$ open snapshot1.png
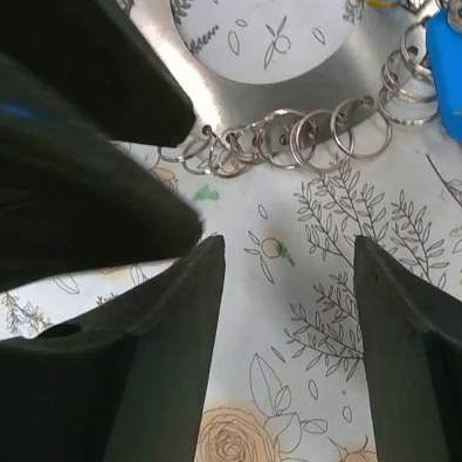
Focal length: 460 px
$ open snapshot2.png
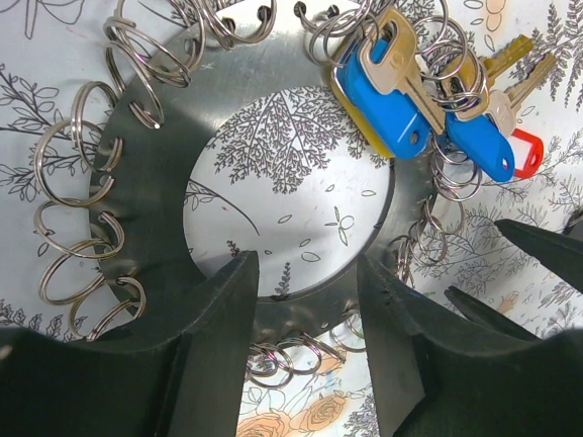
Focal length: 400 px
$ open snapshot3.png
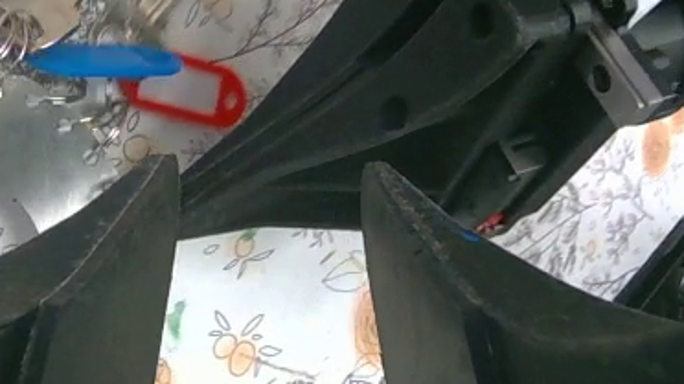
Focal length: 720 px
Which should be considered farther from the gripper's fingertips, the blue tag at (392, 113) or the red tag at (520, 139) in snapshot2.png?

the red tag

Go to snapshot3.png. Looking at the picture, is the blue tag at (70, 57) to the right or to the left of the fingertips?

left

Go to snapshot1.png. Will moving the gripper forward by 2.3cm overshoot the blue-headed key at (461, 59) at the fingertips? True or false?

false

